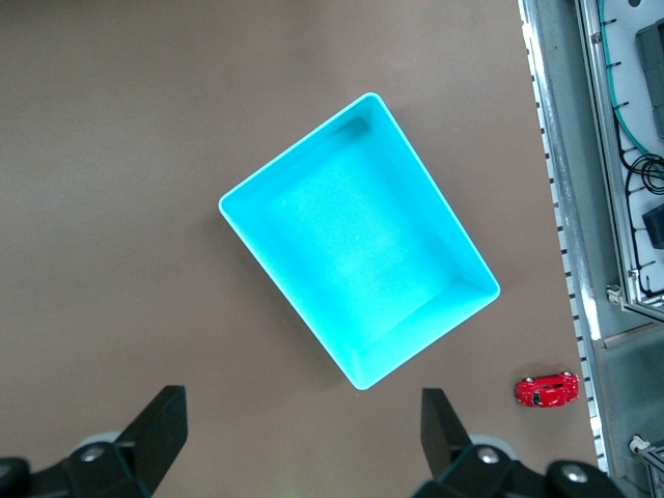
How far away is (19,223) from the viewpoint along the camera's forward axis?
1.872ft

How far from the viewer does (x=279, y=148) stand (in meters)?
0.58

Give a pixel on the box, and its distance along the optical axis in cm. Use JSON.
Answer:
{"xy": [358, 270], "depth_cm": 62.5}

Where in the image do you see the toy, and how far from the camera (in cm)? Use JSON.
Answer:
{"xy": [546, 389], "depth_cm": 65.9}

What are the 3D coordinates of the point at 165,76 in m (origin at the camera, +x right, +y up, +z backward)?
(-0.235, 0.244, -0.555)

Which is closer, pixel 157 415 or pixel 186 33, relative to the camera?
pixel 157 415

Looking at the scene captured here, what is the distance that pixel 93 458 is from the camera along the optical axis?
0.339 feet

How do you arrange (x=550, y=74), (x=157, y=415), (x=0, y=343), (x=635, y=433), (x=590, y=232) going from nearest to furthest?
(x=157, y=415) → (x=0, y=343) → (x=550, y=74) → (x=590, y=232) → (x=635, y=433)

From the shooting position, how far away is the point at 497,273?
2.125ft

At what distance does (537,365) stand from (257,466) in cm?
50.6

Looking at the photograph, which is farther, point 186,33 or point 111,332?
point 111,332

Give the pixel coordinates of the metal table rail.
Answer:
(560,208)

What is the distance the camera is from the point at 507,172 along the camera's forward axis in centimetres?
62.0

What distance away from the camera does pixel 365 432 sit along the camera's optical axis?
678 mm

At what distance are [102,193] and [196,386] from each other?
32.6cm

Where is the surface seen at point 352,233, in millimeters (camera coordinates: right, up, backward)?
(27, 26, -614)

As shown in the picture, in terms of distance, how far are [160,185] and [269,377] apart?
1.112 feet

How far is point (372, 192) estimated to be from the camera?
605 mm

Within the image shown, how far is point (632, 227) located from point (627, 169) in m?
0.20

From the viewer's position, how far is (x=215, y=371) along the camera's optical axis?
2.083 feet
